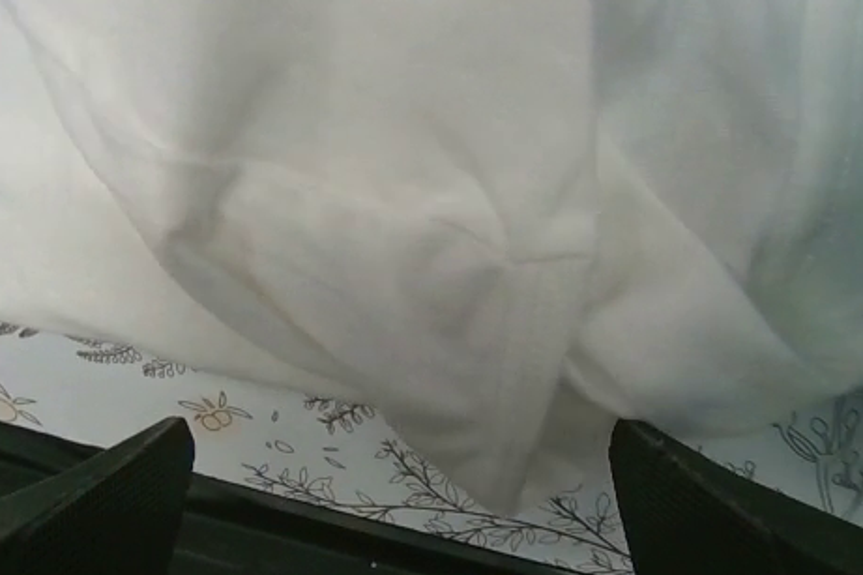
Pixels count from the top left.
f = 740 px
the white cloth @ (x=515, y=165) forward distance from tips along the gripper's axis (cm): 4
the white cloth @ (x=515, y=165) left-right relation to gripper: right
